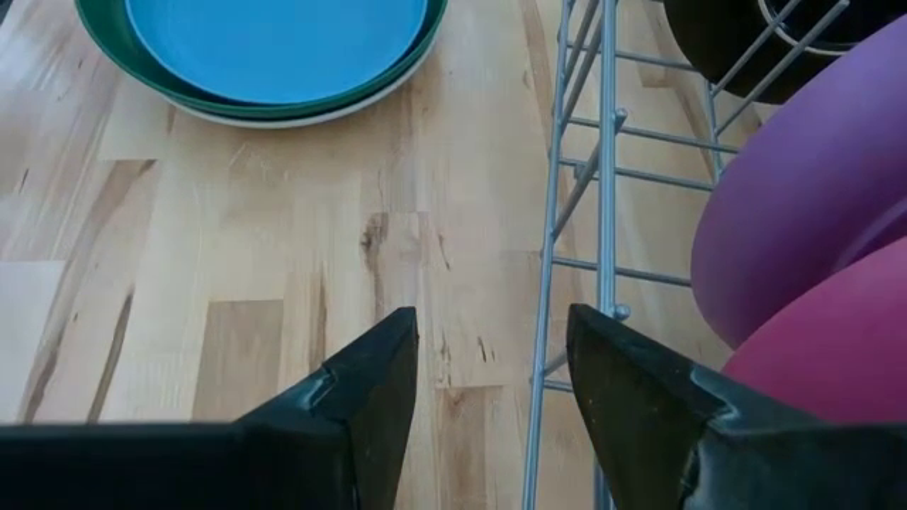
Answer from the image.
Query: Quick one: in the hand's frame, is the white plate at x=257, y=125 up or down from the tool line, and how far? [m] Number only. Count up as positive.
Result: 0.031
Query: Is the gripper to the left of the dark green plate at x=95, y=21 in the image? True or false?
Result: False.
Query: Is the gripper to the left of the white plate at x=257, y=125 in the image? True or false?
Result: False.
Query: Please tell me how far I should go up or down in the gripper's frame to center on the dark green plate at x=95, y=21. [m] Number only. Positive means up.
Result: 0.094
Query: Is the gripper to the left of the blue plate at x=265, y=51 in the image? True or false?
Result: False.
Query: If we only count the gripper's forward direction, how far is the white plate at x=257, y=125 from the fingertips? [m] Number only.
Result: 0.206
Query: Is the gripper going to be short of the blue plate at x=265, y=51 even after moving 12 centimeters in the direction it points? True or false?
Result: True.
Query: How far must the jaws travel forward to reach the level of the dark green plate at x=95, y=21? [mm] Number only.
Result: 234
